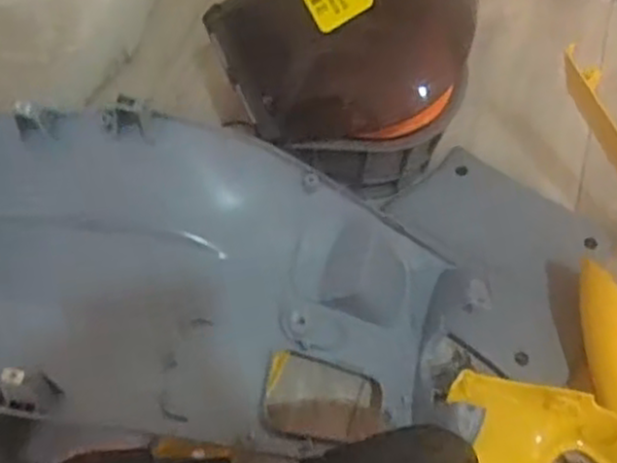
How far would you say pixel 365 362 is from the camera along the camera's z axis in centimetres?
78.8

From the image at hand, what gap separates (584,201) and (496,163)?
0.408ft

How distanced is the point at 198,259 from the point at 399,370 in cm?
24.8

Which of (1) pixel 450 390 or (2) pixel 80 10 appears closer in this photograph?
(1) pixel 450 390

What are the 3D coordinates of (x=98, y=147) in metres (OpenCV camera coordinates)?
(-0.211, -0.085, 0.771)

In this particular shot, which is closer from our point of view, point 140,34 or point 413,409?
point 413,409

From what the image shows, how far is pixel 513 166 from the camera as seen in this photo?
976mm

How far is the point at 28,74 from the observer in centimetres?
95.4

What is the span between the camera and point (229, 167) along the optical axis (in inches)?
30.08

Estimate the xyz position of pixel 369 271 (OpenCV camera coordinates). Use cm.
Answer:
(6.5, 4.2, 78.5)

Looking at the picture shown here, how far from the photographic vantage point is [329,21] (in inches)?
31.15

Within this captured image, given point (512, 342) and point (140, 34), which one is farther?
point (140, 34)

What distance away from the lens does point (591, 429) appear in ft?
2.46

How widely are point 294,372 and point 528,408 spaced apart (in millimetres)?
257

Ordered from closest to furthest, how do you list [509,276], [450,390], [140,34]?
[450,390], [509,276], [140,34]

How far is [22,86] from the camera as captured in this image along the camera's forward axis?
0.96 m

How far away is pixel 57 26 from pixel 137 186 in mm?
329

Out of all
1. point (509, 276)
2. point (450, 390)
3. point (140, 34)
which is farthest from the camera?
point (140, 34)

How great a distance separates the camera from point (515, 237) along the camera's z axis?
0.90 metres

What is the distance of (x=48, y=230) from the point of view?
0.76 meters

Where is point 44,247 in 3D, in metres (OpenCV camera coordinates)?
(-0.256, 0.015, 0.751)

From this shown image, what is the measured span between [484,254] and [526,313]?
0.09 metres

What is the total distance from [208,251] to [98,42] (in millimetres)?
416
